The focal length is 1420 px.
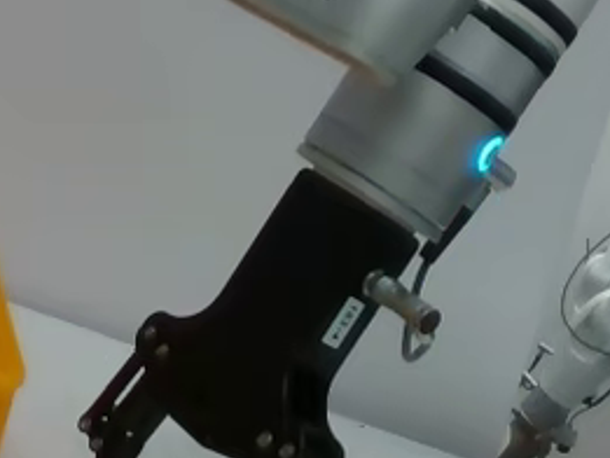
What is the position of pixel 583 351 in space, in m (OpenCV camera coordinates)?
(0.375, 0.166, 1.973)

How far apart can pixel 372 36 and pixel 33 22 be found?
44.8 centimetres

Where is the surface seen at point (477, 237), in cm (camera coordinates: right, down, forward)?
(9.6, 0.4, 80.6)

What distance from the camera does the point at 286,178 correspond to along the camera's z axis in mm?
819

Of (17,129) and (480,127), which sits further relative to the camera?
(17,129)

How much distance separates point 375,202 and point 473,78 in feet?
0.169

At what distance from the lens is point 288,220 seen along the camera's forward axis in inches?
18.97

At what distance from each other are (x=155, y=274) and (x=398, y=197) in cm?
38.9

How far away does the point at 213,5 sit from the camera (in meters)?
0.811

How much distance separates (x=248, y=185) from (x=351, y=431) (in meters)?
0.152

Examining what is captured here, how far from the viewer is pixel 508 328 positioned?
0.810 m

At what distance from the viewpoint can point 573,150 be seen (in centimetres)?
79.1

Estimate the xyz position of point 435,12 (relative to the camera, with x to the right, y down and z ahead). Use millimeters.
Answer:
(39, -65, 432)

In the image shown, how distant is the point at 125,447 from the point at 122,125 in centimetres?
34.5

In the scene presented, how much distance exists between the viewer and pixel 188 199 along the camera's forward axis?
83.0 centimetres

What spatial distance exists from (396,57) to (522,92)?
0.069m

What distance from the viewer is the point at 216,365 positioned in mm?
489

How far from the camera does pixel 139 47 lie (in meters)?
0.822

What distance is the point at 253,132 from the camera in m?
0.818
